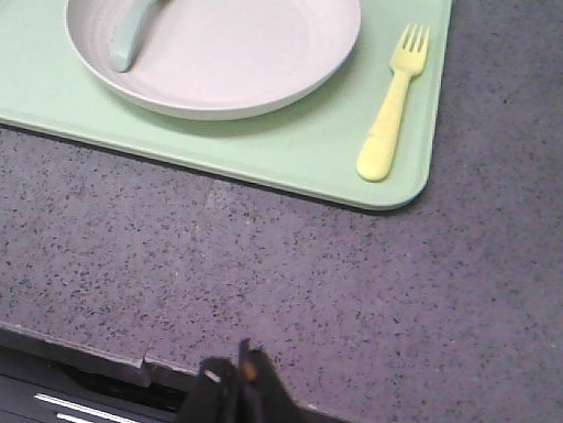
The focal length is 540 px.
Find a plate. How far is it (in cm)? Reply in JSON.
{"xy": [219, 58], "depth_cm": 42.4}
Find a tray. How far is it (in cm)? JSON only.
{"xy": [6, 66], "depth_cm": 42.0}
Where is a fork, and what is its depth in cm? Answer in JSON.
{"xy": [375, 160], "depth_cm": 36.3}
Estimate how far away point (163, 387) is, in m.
0.374
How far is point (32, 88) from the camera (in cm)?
40.8
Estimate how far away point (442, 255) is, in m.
0.337
